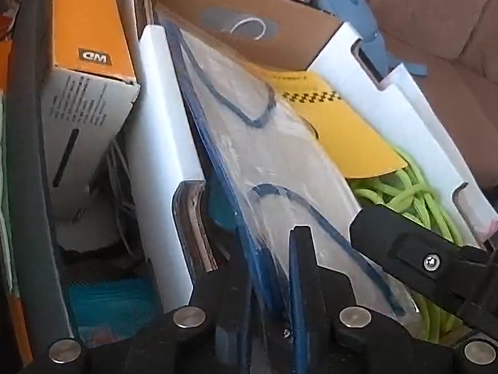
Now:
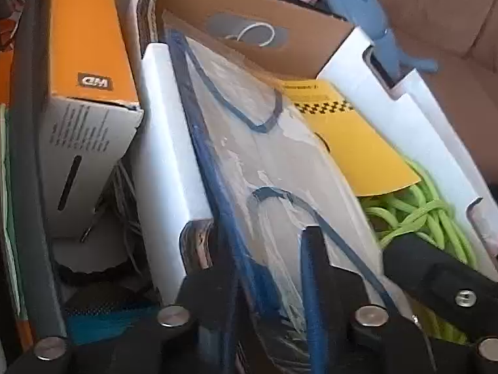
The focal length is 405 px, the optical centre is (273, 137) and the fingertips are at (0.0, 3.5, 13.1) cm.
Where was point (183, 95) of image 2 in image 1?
[179, 77]
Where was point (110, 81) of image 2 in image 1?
[109, 57]
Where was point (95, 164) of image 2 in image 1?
[91, 140]
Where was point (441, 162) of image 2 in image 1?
[427, 149]
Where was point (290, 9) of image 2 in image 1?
[281, 3]
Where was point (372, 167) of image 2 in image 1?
[359, 152]
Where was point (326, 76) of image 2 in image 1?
[316, 69]
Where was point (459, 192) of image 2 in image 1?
[444, 178]
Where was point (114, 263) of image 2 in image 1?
[107, 243]
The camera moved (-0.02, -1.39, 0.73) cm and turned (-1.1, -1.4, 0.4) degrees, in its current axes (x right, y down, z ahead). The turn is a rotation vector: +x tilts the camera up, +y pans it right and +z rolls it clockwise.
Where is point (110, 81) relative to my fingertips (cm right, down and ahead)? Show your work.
Same point in image 1: (109, 57)
Lens distortion: too large to triangulate
Depth by eye ≈ 15.5 cm
Right of the camera ≈ -6.7 cm
Down from the camera ≈ -2.3 cm
Offset = (right, down, depth) − fingertips = (-6.7, -2.3, 15.5) − (0.0, 3.5, 13.1) = (-6.7, -5.8, 2.4) cm
Between the fingers? no
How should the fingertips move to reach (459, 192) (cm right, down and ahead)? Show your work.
Same point in image 1: (444, 178)
Lens distortion: too large to triangulate
Depth by eye ≈ 22.8 cm
Right of the camera ≈ 11.3 cm
Down from the camera ≈ 3.4 cm
Offset = (right, down, depth) − fingertips = (11.3, 3.4, 22.8) − (0.0, 3.5, 13.1) = (11.3, -0.1, 9.7) cm
Between the fingers? no
